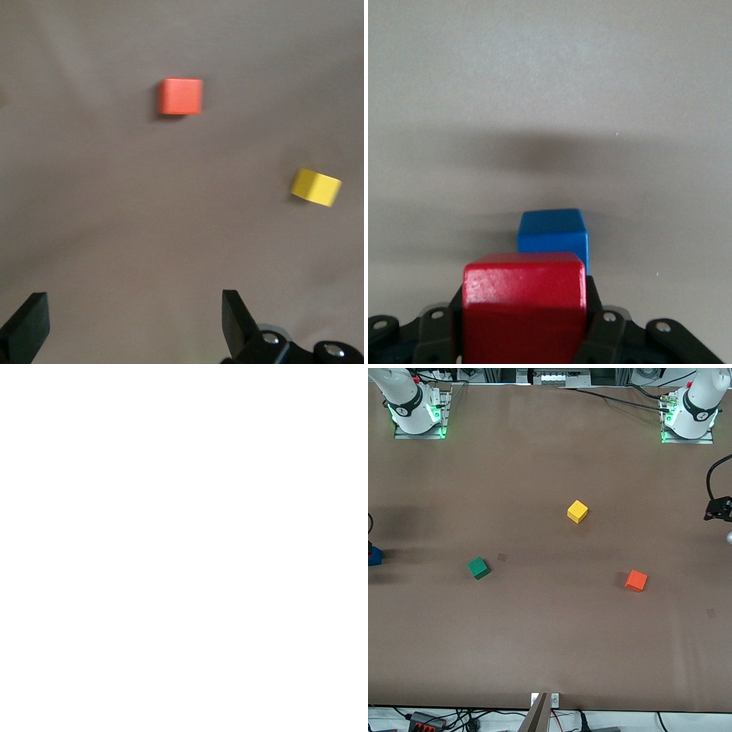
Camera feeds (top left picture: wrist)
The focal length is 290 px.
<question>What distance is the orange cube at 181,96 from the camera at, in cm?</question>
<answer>42.0 cm</answer>
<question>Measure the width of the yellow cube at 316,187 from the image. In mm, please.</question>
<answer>50 mm</answer>
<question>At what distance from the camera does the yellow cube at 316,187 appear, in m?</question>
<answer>0.497 m</answer>
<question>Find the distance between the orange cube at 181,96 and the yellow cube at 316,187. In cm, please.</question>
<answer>28.2 cm</answer>
